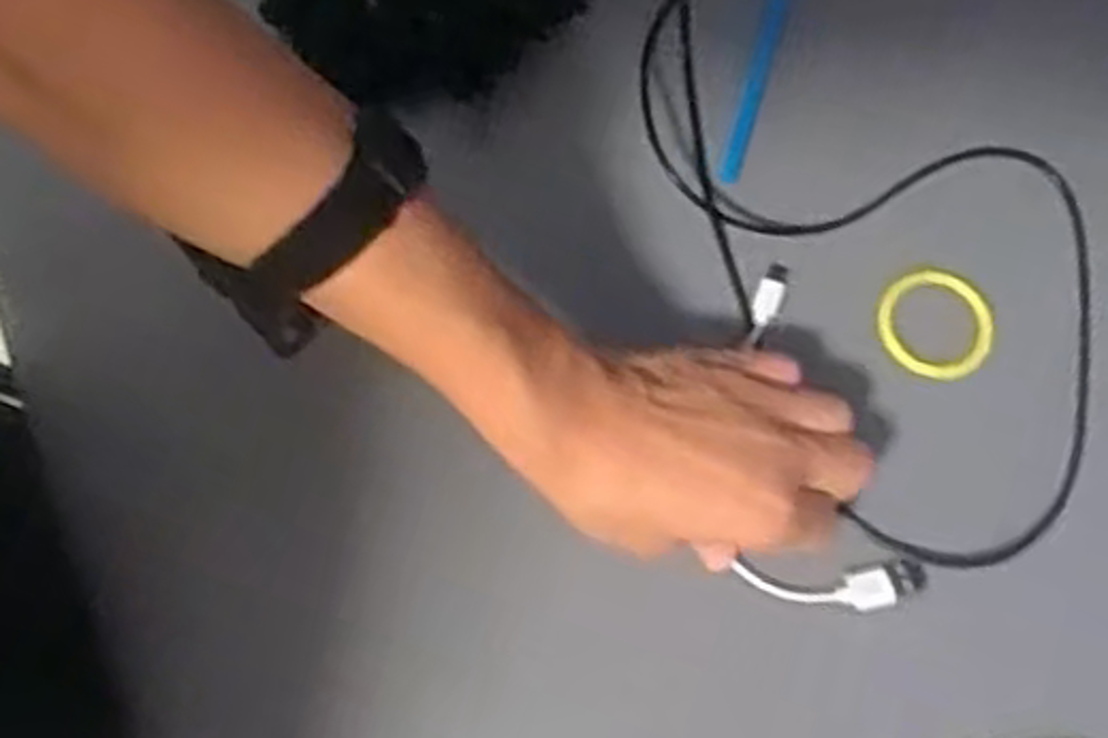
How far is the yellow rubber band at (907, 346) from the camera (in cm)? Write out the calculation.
Edges: (874, 325), (995, 325)
Real size ~ 4.8 cm
Size in the image = 995 - 874 = 121 px
Focal length ~ 1330 px
Depth = focal length * real size / size in the image = 1330 * 4.8 / 121 = 52.8 cm
